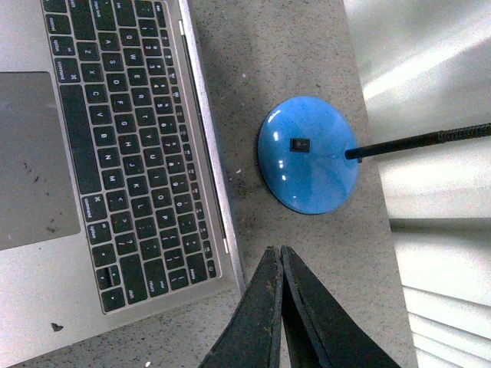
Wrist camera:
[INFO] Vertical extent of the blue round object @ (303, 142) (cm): 3.4
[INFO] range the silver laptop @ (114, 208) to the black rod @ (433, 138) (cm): 27.4
